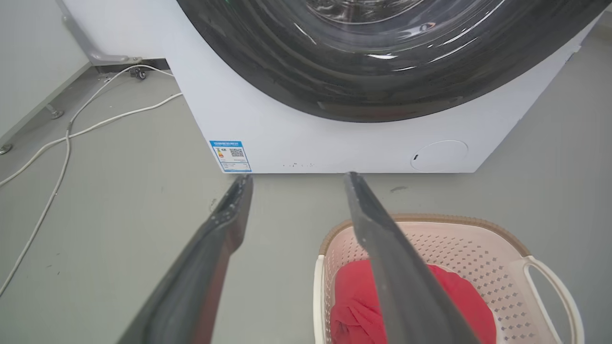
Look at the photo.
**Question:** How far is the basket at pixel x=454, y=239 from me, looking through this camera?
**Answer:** 0.384 meters

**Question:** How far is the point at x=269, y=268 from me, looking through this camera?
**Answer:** 0.473 meters

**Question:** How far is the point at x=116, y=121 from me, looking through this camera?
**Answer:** 0.819 meters

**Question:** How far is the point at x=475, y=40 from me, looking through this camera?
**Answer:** 0.288 meters

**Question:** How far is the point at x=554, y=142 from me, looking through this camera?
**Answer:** 0.649 meters

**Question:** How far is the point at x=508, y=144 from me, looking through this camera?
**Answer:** 0.652 meters

